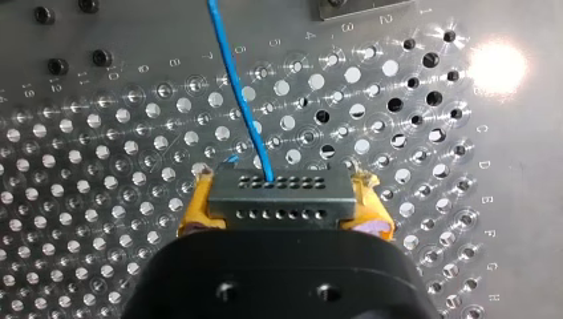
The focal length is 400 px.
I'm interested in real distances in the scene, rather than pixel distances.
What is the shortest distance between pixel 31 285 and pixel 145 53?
18.9 cm

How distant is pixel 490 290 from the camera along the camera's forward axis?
0.234 metres

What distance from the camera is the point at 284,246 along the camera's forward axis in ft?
0.277

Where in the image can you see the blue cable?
(242, 100)

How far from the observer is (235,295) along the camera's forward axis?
75 mm

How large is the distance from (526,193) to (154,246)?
0.226 meters

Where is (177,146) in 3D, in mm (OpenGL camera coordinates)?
(-64, 11, -245)

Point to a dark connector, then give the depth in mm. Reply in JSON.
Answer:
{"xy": [279, 193], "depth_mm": 116}

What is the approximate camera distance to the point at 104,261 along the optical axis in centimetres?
27.3

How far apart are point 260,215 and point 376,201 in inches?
1.44

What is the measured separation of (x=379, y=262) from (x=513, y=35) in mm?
178

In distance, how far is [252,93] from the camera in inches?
9.06

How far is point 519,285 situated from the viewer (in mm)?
231

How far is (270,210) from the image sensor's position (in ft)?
0.379

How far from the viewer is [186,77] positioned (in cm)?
23.5

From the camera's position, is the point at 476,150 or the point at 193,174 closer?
the point at 476,150

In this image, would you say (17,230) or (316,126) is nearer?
(316,126)

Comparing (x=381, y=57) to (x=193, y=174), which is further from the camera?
(x=193, y=174)

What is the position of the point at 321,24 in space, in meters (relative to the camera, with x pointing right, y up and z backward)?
(0.023, 0.075, -0.216)
